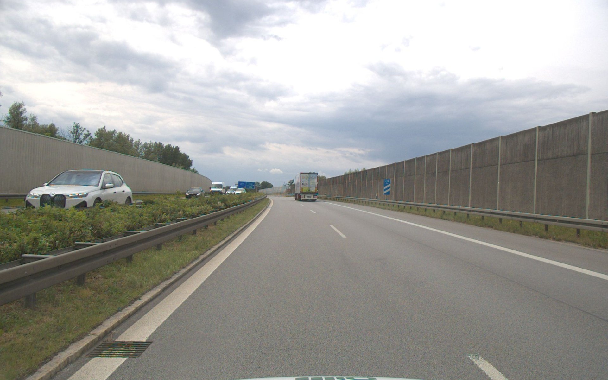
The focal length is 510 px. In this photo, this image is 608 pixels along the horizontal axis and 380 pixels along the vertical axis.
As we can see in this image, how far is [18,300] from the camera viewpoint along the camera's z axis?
456cm

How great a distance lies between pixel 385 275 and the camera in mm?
9265

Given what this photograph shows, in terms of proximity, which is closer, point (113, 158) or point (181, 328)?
point (181, 328)

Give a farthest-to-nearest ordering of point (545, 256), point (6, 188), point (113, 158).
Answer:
point (113, 158), point (6, 188), point (545, 256)

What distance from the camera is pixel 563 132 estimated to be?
2043cm

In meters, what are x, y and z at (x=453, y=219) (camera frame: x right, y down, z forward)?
(7.74, 1.65, 27.39)

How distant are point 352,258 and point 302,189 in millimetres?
61403

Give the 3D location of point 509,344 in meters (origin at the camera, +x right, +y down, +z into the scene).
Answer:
(2.04, 1.53, 5.20)

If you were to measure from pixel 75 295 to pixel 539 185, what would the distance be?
2057 centimetres

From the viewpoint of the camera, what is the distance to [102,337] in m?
5.15

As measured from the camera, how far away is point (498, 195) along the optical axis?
2646 centimetres

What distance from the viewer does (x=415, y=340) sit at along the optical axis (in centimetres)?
525

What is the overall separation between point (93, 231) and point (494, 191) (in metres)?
23.3

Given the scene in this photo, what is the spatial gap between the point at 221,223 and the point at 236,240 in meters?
4.54

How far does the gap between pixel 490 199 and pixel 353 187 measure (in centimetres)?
5051

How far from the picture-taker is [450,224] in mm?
23499

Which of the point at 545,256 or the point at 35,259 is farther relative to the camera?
the point at 545,256

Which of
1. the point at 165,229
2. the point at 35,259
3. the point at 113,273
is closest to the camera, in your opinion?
the point at 35,259

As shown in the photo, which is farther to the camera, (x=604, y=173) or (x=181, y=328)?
(x=604, y=173)

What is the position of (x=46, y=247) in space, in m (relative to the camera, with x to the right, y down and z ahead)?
(-3.10, 0.68, 6.03)

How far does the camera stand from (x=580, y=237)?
51.6 feet

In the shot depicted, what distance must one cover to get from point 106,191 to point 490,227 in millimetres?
15647

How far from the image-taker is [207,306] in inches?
266
